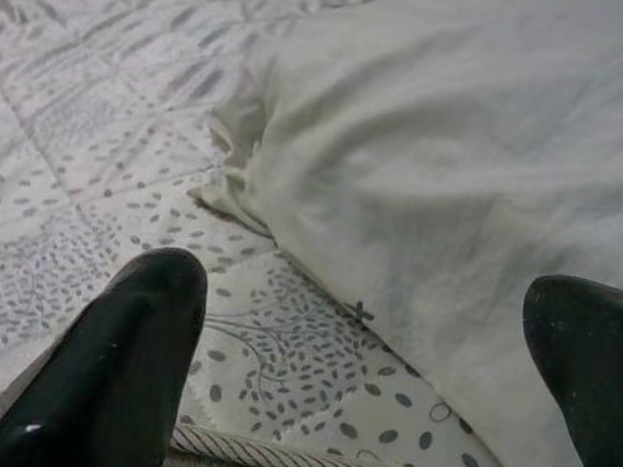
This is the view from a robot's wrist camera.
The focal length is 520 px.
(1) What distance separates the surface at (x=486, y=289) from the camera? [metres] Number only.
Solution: 0.200
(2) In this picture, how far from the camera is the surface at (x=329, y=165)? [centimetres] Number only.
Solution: 25.7
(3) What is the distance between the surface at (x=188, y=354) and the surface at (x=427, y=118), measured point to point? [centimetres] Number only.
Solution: 16.6
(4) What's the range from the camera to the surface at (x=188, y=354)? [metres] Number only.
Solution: 0.096
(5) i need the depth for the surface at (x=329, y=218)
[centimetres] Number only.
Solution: 26.0
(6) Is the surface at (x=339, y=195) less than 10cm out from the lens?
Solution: no
